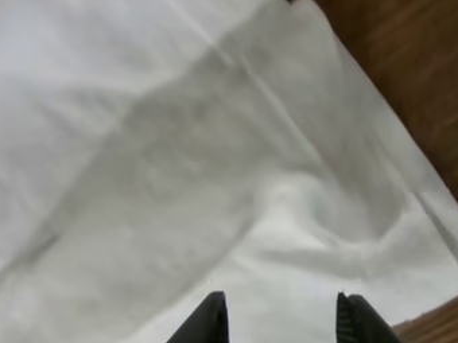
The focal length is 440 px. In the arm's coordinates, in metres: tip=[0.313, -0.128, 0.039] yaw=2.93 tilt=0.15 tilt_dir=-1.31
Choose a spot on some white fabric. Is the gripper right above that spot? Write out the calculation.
White fabric: pixel (142, 149)
Spot straight below the gripper: (303, 212)
Offset right in the image ≈ -0.053 m
Offset up in the image ≈ 0.020 m
Image right, in the arm's axes = (cos(yaw), sin(yaw)) = (cos(2.93), sin(2.93)) = (-0.978, 0.210)
Image up, in the arm's axes = (-sin(yaw), cos(yaw)) = (-0.210, -0.978)
Move = offset right × image right + offset up × image up = -0.053 × (-0.978, 0.210) + 0.020 × (-0.210, -0.978) = (0.048, -0.031) m
Goal = tip + move = (0.313, -0.128) + (0.048, -0.031) = (0.361, -0.159) m
Distance to move = √(0.048² + (-0.031)²) = 0.057 m
Lined up (within 0.02 m)? 0.057 ≥ 0.02, so no
